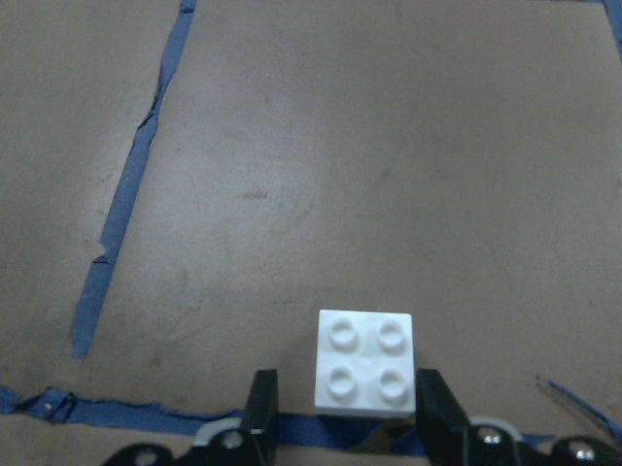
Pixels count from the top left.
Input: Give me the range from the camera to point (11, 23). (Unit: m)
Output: 0.259m.
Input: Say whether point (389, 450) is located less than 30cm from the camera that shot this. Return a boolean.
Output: True
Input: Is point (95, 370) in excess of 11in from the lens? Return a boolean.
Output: False
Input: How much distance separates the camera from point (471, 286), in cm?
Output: 18.0cm.
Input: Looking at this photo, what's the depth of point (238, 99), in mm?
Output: 228mm.
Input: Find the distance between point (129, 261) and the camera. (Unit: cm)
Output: 18.9cm.
